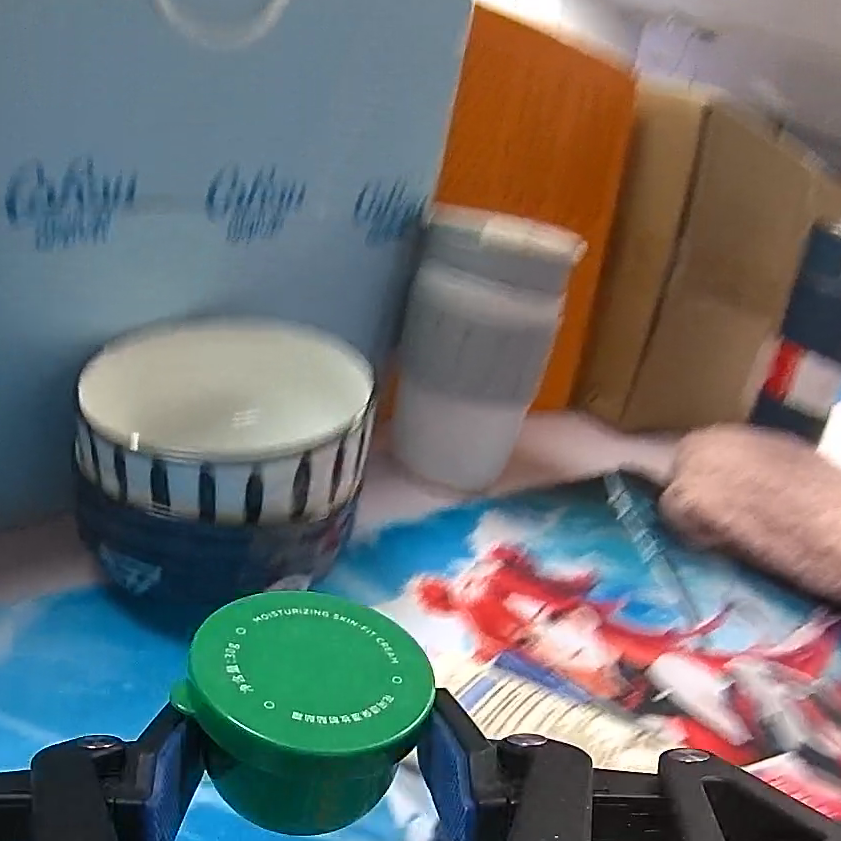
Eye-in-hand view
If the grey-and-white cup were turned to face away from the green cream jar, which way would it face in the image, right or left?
Right.
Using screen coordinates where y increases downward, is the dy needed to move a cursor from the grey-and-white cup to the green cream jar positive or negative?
Positive.
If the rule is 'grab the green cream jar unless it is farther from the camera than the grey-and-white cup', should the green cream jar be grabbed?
Yes.
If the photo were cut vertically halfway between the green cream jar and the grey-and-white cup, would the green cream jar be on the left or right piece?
Left.
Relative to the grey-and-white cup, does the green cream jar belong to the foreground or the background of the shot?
The foreground.
